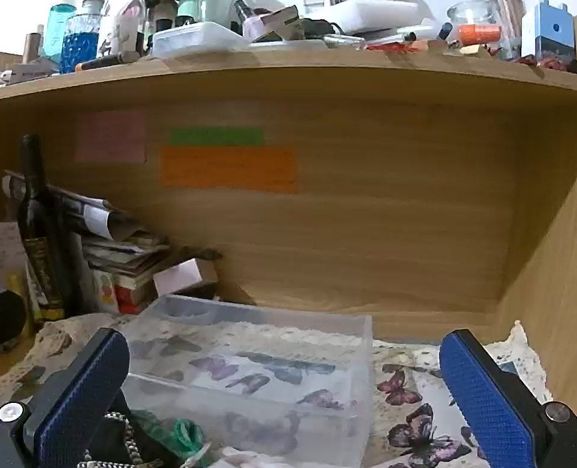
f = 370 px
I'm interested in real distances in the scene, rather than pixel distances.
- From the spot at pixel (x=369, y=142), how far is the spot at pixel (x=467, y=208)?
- 16.5 centimetres
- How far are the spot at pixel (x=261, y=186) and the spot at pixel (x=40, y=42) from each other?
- 38.4 centimetres
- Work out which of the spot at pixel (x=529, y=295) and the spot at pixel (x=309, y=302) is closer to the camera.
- the spot at pixel (x=529, y=295)
